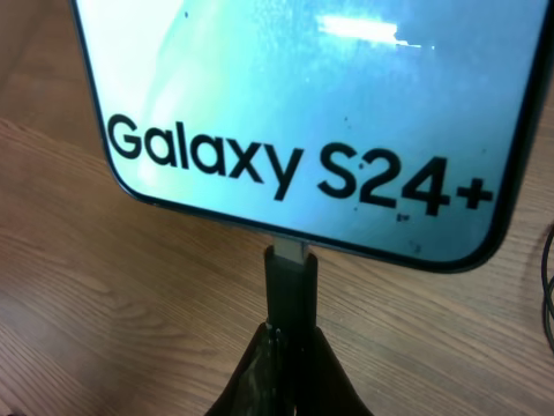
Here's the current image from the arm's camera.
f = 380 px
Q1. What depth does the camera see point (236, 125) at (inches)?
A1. It's 2.4 in away.

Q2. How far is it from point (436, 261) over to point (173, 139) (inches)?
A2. Close to 1.9 in.

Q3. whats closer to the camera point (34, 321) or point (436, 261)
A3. Point (436, 261), by the look of it.

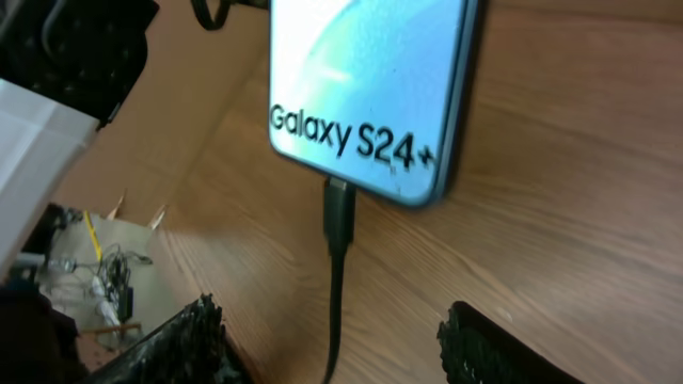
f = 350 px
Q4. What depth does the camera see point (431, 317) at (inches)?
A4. It's 18.1 in away.

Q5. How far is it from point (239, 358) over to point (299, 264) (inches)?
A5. Close to 8.0 in.

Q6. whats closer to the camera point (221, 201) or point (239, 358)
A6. Point (239, 358), by the look of it.

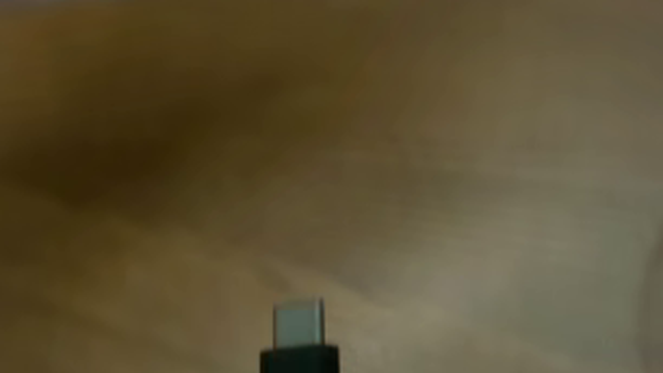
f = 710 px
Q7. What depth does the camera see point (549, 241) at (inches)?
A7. It's 17.0 in away.

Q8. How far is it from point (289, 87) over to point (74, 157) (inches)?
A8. Close to 6.4 in.

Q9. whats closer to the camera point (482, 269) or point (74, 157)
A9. Point (482, 269), by the look of it.

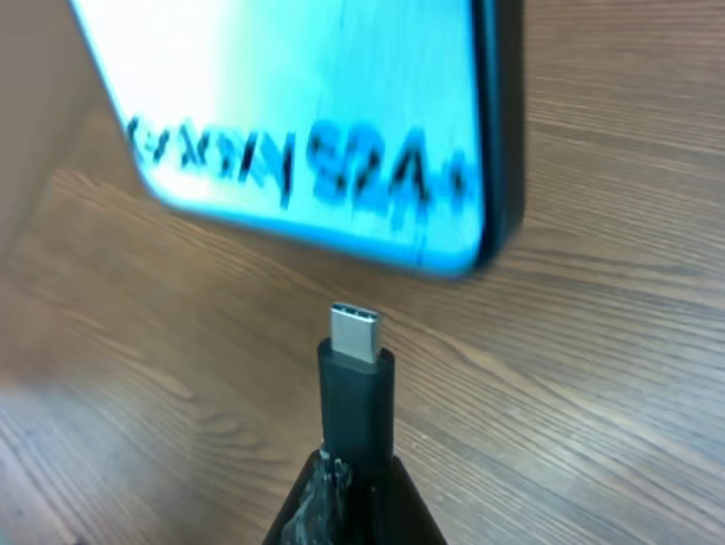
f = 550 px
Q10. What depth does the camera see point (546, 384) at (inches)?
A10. It's 16.4 in away.

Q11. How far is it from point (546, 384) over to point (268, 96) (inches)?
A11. Close to 15.5 in.

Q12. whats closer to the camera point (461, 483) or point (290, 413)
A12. Point (461, 483), by the look of it.

